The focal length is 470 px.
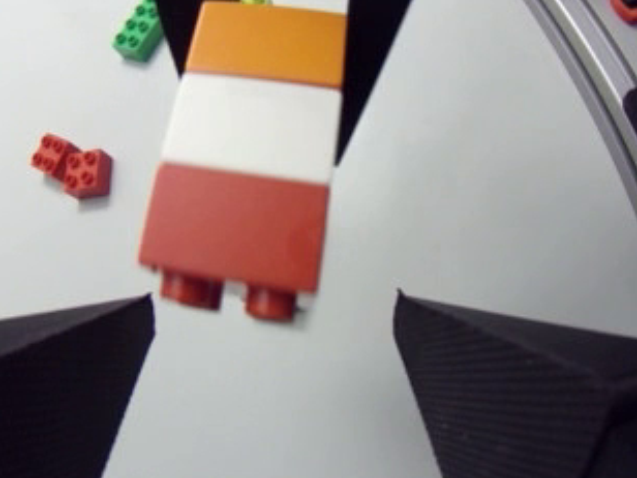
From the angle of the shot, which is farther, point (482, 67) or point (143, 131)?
point (143, 131)

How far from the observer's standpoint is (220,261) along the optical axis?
0.08 m

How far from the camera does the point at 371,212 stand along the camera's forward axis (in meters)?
0.29

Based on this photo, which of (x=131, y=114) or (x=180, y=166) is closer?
(x=180, y=166)

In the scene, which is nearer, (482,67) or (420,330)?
(420,330)

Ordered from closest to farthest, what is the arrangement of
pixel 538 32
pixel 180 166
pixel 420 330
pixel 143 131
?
1. pixel 180 166
2. pixel 420 330
3. pixel 538 32
4. pixel 143 131

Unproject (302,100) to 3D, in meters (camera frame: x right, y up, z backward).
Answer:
(-0.003, 0.025, -0.083)

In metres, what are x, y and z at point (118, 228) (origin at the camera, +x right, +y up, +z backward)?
(-0.143, 0.005, -0.317)

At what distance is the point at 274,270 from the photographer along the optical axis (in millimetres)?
77

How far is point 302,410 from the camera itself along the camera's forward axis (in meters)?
0.26

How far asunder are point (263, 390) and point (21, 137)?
31.5 cm

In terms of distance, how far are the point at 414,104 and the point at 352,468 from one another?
23.0 cm

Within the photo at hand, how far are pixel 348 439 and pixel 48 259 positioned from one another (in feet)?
0.84

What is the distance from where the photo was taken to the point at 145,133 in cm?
33.4

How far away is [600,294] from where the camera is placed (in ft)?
0.80

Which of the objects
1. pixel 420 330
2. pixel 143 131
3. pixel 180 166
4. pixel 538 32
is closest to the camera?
pixel 180 166

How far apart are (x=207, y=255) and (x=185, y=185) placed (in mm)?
13

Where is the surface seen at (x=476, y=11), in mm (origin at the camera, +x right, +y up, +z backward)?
(123, 165, -308)

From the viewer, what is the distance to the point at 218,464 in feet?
0.86

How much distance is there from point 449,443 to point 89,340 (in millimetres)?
70

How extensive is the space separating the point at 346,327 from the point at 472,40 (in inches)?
8.49

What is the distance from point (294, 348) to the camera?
0.27 metres

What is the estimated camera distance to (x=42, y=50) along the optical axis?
1.287ft
